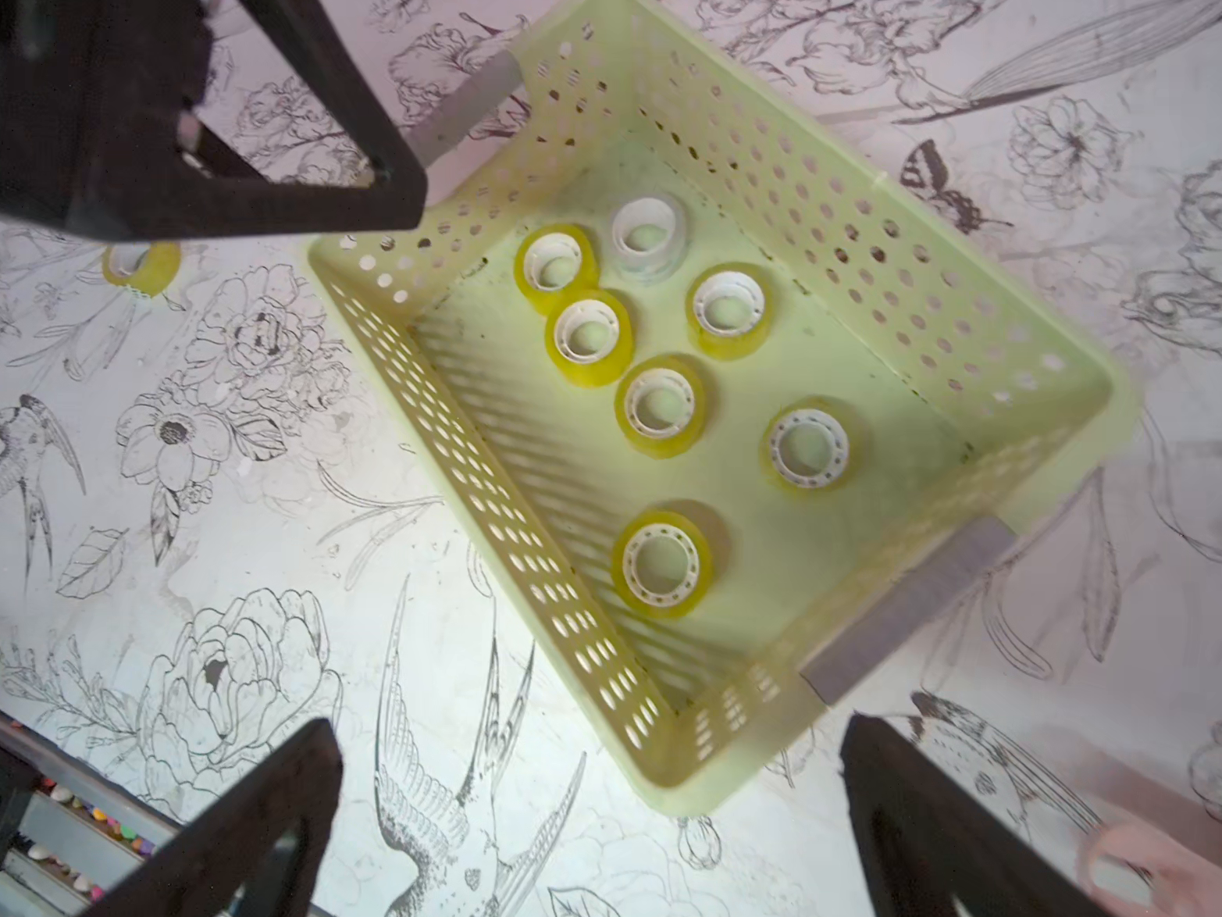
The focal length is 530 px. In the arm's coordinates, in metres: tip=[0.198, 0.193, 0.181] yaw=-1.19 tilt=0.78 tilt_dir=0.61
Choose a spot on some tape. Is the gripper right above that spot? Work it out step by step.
Tape: pixel (588, 331)
Going straight down, the gripper lands at: (671, 670)
Error right in the picture ≈ -0.042 m
Error up in the picture ≈ 0.172 m
Picture right, in the arm's axes = (cos(yaw), sin(yaw)) = (cos(-1.19), sin(-1.19)) = (0.372, -0.928)
Picture up, in the arm's axes = (-sin(yaw), cos(yaw)) = (0.928, 0.372)
Move = error right × picture right + error up × picture up = -0.042 × (0.372, -0.928) + 0.172 × (0.928, 0.372) = (0.144, 0.103) m
Goal = tip + move = (0.198, 0.193) + (0.144, 0.103) = (0.342, 0.296) m
Distance to move = √(0.144² + 0.103²) = 0.177 m
Lined up (within 0.02 m)? 0.177 ≥ 0.02, so no
